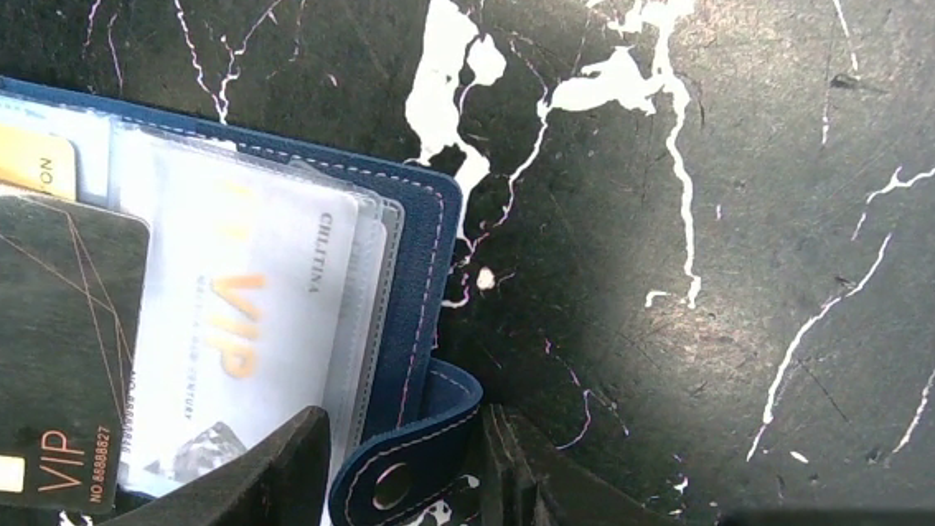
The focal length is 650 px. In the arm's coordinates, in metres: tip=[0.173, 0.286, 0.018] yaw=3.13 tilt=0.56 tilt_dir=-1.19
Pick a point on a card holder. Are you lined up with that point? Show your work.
Card holder: pixel (421, 470)
Spot straight below the gripper: (402, 417)
Error right in the image: about 0.008 m
Error up in the image: about -0.002 m
Image right, in the arm's axes = (cos(yaw), sin(yaw)) = (cos(3.13), sin(3.13)) = (-1.000, 0.012)
Image up, in the arm's axes = (-sin(yaw), cos(yaw)) = (-0.012, -1.000)
Move = error right * image right + error up * image up = 0.008 * (-1.000, 0.012) + (-0.002) * (-0.012, -1.000) = (-0.008, 0.002) m
Target = tip + move = (0.173, 0.286) + (-0.008, 0.002) = (0.165, 0.288) m
Distance to move = sqrt((-0.008)^2 + 0.002^2) = 0.008 m
Lined up (within 0.02 m)? 0.008 < 0.02, so yes
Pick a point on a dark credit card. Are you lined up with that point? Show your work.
Dark credit card: pixel (17, 416)
Spot straight below the gripper: (402, 417)
Error right in the image: about -0.095 m
Error up in the image: about -0.005 m
Image right, in the arm's axes = (cos(yaw), sin(yaw)) = (cos(3.13), sin(3.13)) = (-1.000, 0.012)
Image up, in the arm's axes = (-sin(yaw), cos(yaw)) = (-0.012, -1.000)
Move = error right * image right + error up * image up = -0.095 * (-1.000, 0.012) + (-0.005) * (-0.012, -1.000) = (0.095, 0.004) m
Target = tip + move = (0.173, 0.286) + (0.095, 0.004) = (0.268, 0.290) m
Distance to move = sqrt(0.095^2 + 0.004^2) = 0.095 m
Lined up (within 0.02 m)? 0.095 >= 0.02, so no
